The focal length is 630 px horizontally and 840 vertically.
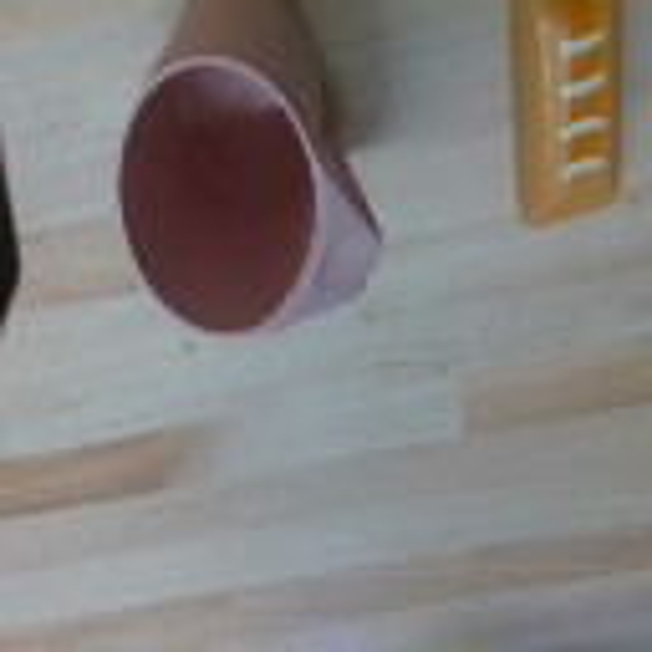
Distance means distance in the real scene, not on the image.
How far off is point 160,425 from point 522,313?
0.748 feet

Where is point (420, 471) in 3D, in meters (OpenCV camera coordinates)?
(0.062, 0.073, 0.417)

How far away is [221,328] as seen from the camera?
0.25 meters

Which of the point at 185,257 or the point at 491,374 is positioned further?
the point at 491,374

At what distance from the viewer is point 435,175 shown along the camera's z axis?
341mm

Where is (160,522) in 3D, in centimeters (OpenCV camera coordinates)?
(-11.2, 10.0, 42.7)

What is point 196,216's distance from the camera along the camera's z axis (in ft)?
0.98

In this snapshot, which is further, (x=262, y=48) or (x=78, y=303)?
(x=78, y=303)

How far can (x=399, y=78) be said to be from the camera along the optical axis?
1.054ft

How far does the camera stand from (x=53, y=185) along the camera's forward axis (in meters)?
0.34

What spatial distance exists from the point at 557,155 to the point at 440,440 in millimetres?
157

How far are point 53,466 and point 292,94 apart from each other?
0.879ft

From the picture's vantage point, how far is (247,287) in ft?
0.89

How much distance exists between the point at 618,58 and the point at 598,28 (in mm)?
20

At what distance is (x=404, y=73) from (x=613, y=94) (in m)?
0.10

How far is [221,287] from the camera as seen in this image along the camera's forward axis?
269 mm

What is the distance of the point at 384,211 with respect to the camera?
0.35 metres

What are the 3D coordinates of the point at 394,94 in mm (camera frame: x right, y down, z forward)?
(35, -88, 324)

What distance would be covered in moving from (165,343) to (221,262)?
0.11 meters

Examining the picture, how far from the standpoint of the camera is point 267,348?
0.38 m
